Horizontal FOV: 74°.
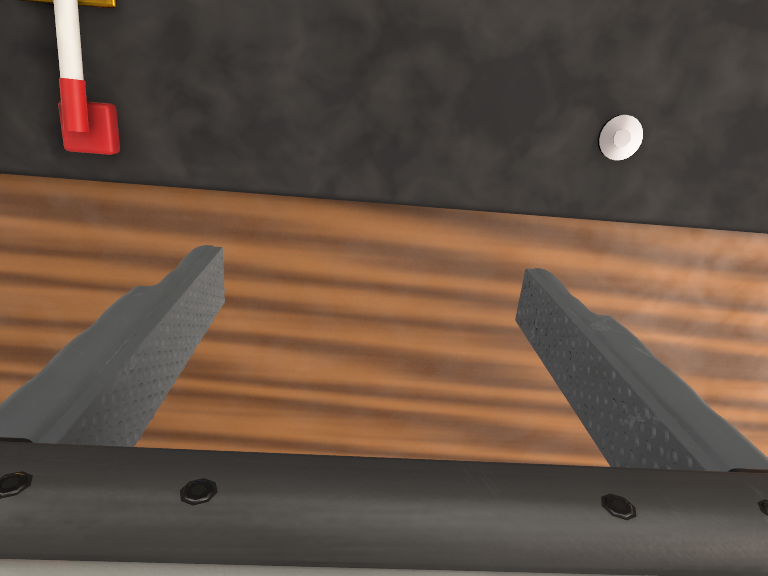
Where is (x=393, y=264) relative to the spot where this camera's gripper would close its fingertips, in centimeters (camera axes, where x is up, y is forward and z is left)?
(2.3, 31.6, -1.3)

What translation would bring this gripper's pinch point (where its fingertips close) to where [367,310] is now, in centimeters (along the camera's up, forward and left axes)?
(-2.5, 33.4, 1.4)

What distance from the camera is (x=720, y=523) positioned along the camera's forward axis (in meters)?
0.07

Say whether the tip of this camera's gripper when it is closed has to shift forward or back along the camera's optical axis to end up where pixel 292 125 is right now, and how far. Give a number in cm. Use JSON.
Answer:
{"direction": "forward", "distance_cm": 24.6}

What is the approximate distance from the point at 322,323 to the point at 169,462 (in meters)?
0.47

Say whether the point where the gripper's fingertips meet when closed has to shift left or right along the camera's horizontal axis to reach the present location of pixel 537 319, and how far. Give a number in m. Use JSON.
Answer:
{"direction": "right", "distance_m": 0.061}

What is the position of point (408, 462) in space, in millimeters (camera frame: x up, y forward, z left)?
(-26, 77, -4)

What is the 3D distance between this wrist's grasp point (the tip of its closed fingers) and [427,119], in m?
0.29

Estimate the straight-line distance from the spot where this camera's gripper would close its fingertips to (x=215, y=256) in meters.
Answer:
0.06

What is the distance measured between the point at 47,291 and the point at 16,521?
1.807 feet

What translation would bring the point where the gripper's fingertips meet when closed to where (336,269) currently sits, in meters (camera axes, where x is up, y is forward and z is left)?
(0.018, 0.316, 0.045)

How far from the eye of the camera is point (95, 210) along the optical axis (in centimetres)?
49.3

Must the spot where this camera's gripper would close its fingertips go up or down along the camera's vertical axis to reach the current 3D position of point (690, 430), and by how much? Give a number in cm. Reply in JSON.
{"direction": "down", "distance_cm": 3.2}

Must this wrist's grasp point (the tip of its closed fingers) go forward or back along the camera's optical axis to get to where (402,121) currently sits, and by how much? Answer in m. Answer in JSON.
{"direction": "forward", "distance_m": 0.248}

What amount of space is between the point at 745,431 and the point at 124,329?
2.374 ft

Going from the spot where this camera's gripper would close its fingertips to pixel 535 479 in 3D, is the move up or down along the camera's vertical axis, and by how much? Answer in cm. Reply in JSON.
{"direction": "down", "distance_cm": 3.0}

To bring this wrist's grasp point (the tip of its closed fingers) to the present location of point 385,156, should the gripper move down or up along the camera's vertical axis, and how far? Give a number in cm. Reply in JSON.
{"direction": "up", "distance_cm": 11.9}

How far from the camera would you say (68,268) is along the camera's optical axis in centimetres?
51.4

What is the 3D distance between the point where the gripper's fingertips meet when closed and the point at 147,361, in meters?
0.10

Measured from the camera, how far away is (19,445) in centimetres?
7.3
